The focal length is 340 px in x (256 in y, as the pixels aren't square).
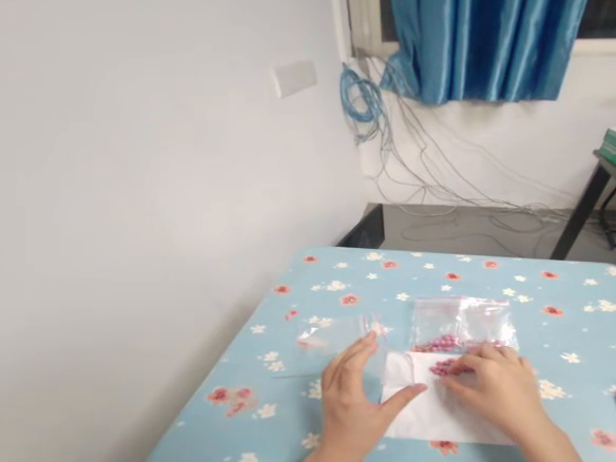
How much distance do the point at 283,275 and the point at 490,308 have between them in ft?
1.181

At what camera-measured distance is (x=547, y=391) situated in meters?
0.305

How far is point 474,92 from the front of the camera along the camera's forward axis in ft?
5.036

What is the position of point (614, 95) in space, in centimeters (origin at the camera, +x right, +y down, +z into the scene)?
(143.5, -87.4, 141.3)

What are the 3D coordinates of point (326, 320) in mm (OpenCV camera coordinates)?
(27, 175, 489)

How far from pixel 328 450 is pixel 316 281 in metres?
0.339

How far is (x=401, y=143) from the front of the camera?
6.171 ft

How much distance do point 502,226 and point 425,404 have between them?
5.718ft

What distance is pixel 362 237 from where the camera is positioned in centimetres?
133.7

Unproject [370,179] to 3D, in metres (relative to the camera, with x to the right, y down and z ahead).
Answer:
(0.374, -0.399, 2.031)

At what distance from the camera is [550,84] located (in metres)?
1.405

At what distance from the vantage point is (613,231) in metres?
1.456

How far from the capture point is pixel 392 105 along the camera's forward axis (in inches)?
68.49

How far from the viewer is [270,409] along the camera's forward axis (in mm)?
378

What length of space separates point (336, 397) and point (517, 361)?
0.201 m

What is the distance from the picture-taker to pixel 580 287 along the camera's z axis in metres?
0.437

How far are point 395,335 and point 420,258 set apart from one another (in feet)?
0.722
